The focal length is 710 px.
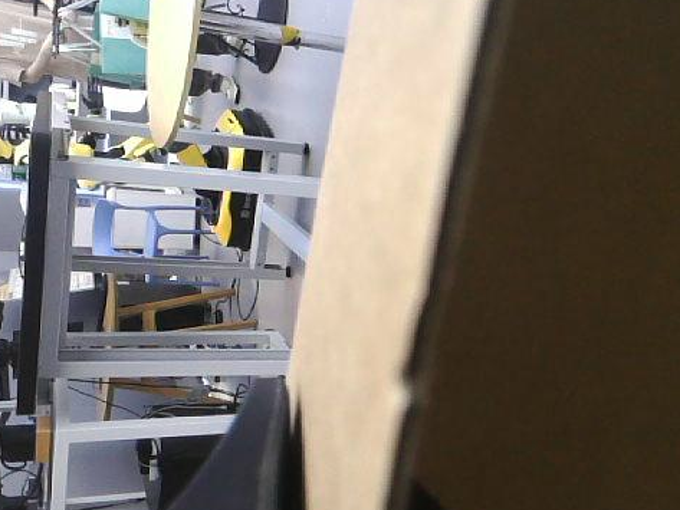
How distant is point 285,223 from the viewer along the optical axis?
2695 millimetres

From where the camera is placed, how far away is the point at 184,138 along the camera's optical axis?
293.5 centimetres

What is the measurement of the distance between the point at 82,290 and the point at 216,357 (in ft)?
5.479

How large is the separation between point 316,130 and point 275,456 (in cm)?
279.9

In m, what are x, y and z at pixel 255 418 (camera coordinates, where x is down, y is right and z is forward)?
(0.023, -0.012, 0.099)

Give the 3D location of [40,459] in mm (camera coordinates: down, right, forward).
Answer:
(568, -830, 1950)

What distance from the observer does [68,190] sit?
174.1 cm

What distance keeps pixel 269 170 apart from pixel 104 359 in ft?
4.661

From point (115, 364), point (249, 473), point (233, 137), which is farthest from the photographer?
point (233, 137)

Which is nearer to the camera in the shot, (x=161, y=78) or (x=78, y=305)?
(x=161, y=78)

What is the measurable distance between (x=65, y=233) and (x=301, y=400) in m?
1.792

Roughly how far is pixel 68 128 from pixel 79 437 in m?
0.840

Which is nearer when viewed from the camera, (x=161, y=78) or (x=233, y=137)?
(x=161, y=78)

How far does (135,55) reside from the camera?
2895 mm

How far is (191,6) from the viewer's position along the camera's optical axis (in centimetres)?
178.9

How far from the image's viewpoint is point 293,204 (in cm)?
288.0

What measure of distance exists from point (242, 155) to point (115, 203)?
92.8 centimetres

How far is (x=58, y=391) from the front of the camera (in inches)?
79.63

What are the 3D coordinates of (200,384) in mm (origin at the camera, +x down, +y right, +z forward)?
(554, -596, 3016)

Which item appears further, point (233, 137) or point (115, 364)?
point (233, 137)

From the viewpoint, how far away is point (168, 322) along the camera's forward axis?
11.872ft

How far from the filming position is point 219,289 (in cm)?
370.7

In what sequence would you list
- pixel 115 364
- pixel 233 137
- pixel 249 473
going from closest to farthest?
1. pixel 249 473
2. pixel 115 364
3. pixel 233 137
